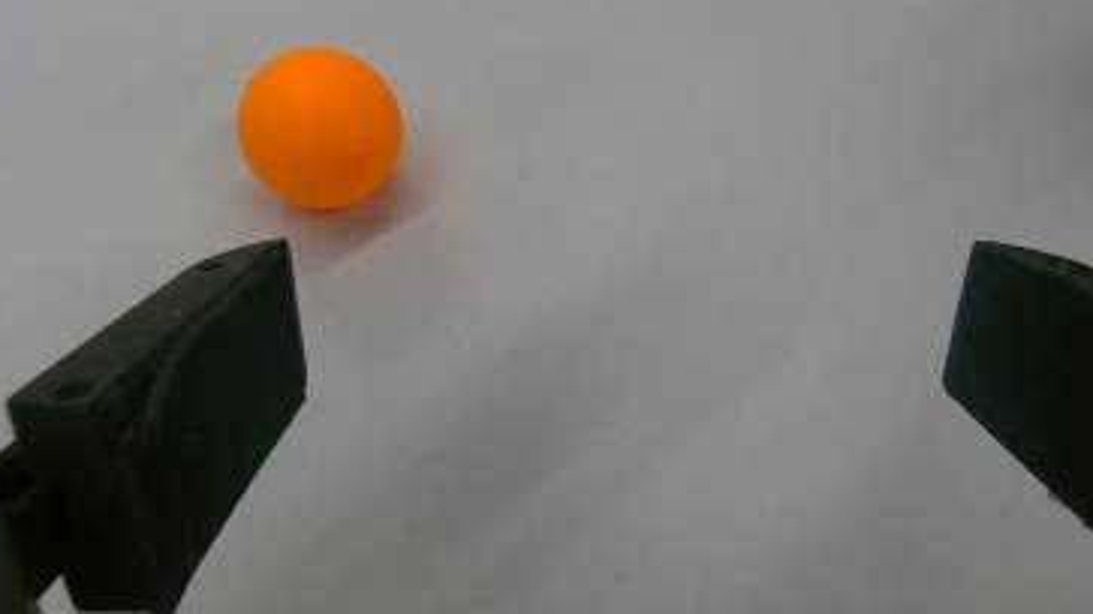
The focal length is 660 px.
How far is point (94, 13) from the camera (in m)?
0.210
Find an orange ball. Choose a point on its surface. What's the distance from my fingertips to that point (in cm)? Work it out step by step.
Where the fingertips would meet: at (612, 264), depth ≈ 11.2 cm
Orange ball: at (320, 121), depth ≈ 15.4 cm
Forward = object depth − fingertip depth = 15.4 − 11.2 = 4.2 cm
Right of the fingertips ≈ -6.5 cm
Down from the fingertips ≈ -3.3 cm
Distance = √(forward² + right² + down²) = √(4.2² + (-6.5)² + (-3.3)²) = 8.4 cm
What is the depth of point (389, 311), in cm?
16.7
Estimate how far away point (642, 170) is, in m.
0.196
